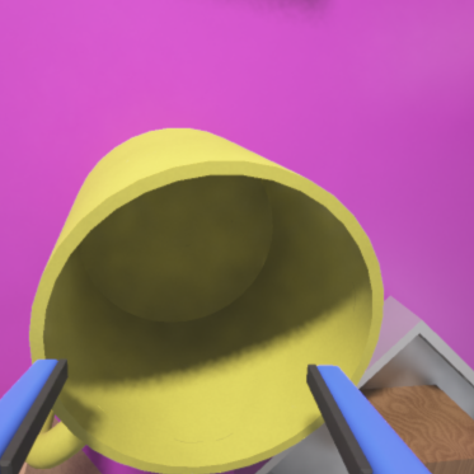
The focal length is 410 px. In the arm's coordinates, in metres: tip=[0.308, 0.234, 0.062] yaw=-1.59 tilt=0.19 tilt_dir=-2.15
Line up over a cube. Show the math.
Cube: pixel (445, 444)
Where the gripper would land: (158, 244)
Error right in the picture ≈ 0.125 m
Error up in the picture ≈ -0.086 m
Picture right, in the arm's axes = (cos(yaw), sin(yaw)) = (cos(-1.59), sin(-1.59)) = (-0.019, -1.000)
Picture up, in the arm's axes = (-sin(yaw), cos(yaw)) = (1.000, -0.019)
Move = error right · picture right + error up · picture up = 0.125 · (-0.019, -1.000) + (-0.086) · (1.000, -0.019) = (-0.088, -0.123) m
New position = tip + move = (0.308, 0.234) + (-0.088, -0.123) = (0.220, 0.111) m
Distance to move = √((-0.088)² + (-0.123)²) = 0.151 m
Lined up before the move (within 0.02 m)? 0.151 ≥ 0.02, so no
